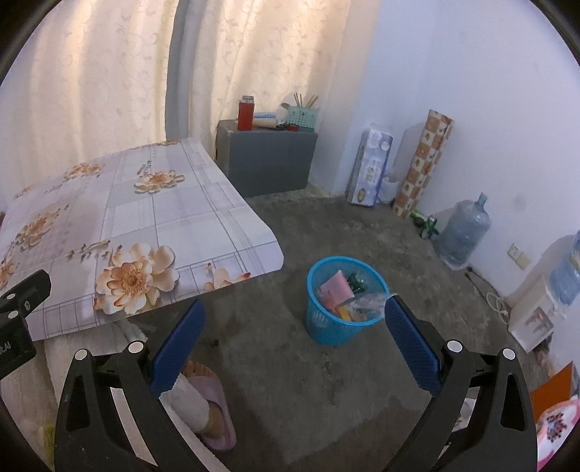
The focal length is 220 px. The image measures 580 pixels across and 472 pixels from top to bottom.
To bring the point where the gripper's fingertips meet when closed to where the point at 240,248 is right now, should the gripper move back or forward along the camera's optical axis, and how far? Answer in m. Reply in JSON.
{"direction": "forward", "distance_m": 0.148}

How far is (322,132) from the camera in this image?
1.366 meters

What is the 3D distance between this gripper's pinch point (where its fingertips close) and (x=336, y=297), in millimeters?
498

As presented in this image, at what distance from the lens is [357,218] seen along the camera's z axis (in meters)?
1.315

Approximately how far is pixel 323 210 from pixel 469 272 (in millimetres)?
1055

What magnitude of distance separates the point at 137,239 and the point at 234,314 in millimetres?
510

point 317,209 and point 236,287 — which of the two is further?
point 317,209

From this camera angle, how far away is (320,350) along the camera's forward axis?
651mm

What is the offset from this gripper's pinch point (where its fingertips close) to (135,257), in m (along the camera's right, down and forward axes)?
(-0.203, -0.013, 0.096)

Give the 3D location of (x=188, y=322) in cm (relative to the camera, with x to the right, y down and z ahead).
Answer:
(-4.9, 3.8, 8.7)

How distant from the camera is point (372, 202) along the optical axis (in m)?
1.413

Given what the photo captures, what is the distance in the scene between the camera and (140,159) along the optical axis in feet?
1.460

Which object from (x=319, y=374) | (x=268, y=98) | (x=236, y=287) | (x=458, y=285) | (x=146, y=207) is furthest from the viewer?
(x=268, y=98)

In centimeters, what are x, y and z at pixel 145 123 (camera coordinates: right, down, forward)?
(-77.5, -58.6, 83.1)

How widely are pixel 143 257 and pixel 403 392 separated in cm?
79.9

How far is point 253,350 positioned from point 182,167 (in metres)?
0.544

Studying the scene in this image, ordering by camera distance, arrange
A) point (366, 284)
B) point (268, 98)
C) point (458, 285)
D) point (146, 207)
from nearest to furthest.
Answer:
point (146, 207) < point (366, 284) < point (458, 285) < point (268, 98)

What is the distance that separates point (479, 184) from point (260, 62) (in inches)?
60.61

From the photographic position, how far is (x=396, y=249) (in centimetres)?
114.7

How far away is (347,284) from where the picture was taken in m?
0.620

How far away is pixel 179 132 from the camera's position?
0.959m

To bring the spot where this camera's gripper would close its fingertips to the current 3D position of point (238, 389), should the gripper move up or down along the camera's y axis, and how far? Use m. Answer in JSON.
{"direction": "down", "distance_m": 0.385}

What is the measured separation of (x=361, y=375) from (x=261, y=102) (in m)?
1.494

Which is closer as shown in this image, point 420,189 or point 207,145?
point 207,145

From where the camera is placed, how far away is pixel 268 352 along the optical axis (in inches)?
24.28

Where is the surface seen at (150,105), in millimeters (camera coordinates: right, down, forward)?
(-741, -677, 796)

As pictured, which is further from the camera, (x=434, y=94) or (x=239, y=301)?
(x=434, y=94)
